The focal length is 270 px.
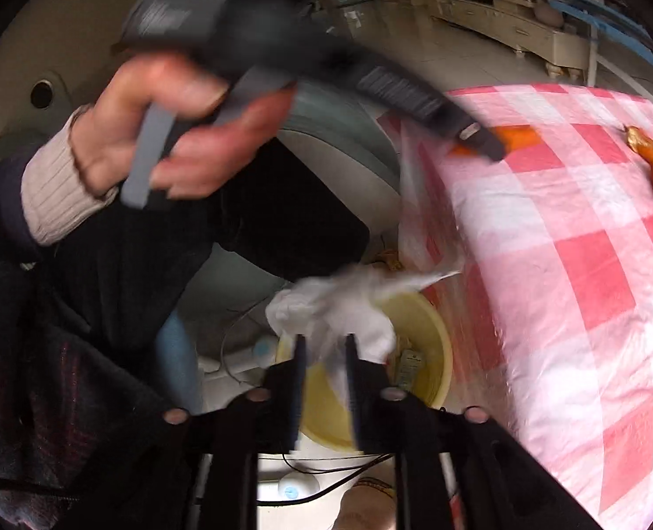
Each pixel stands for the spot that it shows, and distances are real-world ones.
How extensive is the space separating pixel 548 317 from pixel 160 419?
166 millimetres

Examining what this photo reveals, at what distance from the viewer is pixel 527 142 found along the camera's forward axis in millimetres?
143

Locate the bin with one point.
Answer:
(432, 330)

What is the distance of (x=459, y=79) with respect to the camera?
924mm

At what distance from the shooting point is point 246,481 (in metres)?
0.05

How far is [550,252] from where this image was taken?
0.363 feet

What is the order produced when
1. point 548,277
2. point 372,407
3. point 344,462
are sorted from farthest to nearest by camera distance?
point 344,462, point 548,277, point 372,407

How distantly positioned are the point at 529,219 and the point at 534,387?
3.66 inches

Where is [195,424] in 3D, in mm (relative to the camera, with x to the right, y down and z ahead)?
(-41, 49, 67)

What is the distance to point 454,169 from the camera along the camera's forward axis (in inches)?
6.11

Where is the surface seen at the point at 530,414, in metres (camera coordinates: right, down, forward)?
(0.091, 0.065, 0.081)

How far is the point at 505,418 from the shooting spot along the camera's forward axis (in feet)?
0.29

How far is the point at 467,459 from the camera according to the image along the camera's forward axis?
5.6cm

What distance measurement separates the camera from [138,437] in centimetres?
5.2

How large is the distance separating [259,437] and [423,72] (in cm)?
150.4

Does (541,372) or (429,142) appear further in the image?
(429,142)

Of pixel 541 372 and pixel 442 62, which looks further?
pixel 442 62

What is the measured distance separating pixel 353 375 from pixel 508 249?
104 mm
